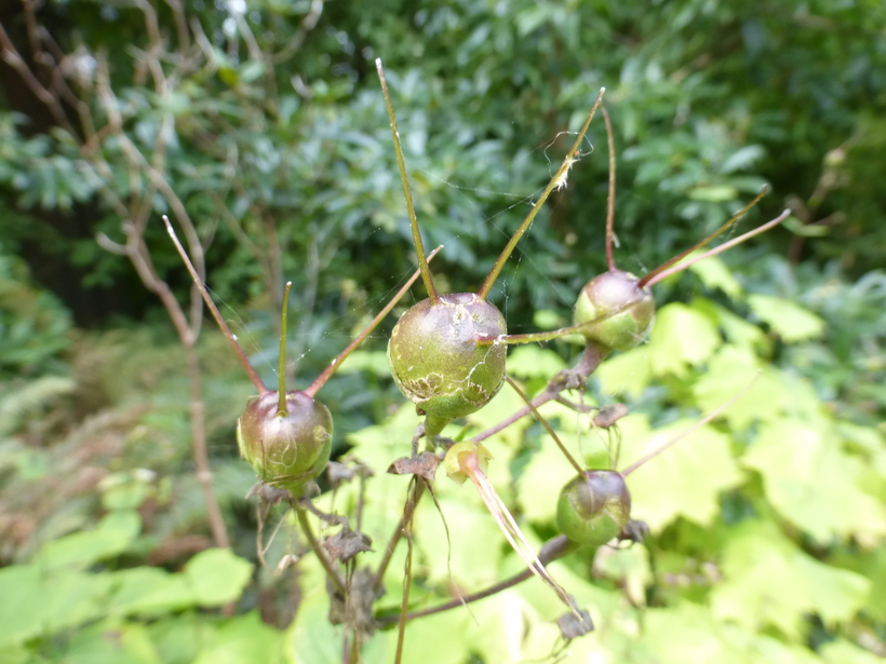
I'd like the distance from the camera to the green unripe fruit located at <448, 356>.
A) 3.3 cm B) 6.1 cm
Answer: B)
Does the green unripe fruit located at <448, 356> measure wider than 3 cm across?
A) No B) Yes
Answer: A)
